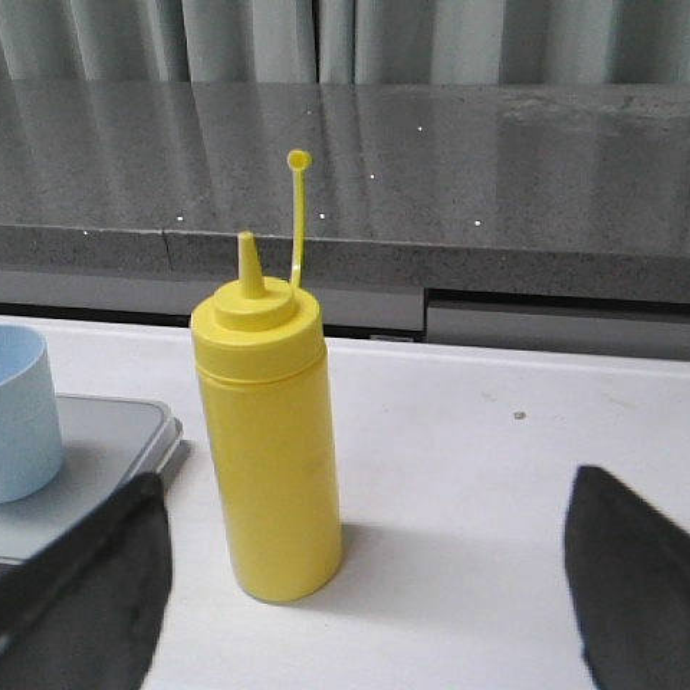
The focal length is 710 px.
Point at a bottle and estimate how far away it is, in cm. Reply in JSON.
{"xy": [258, 329], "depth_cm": 31.6}
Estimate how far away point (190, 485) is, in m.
0.47
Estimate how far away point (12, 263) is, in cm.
65.0
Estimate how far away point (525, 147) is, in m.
0.79
